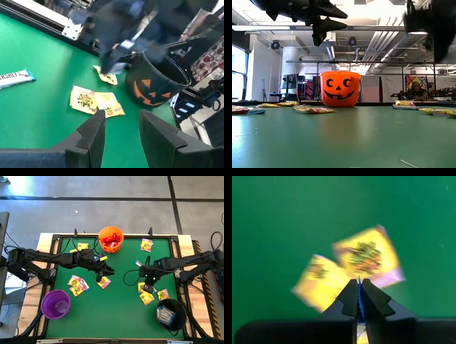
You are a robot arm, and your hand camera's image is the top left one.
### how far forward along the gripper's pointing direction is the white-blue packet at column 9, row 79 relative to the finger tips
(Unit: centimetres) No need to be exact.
About 22 cm

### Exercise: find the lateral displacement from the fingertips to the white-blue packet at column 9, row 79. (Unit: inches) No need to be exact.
9 in to the left

